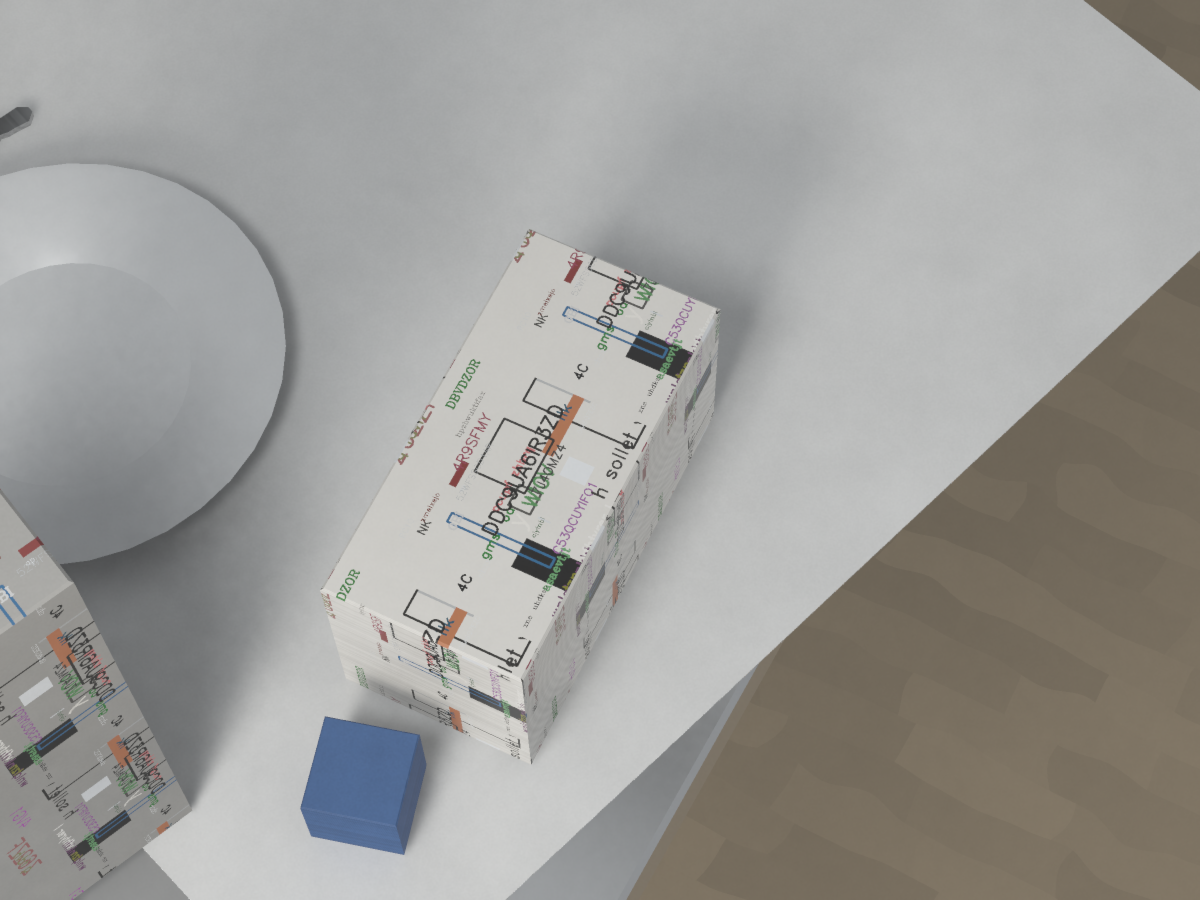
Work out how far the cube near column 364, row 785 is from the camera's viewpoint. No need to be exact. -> 724 mm
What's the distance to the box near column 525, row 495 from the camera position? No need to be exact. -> 715 mm
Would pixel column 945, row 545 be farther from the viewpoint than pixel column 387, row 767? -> yes
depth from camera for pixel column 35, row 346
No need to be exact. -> 815 mm
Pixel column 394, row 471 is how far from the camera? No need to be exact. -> 718 mm
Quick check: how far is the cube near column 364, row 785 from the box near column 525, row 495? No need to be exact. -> 96 mm
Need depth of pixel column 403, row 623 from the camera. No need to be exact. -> 698 mm
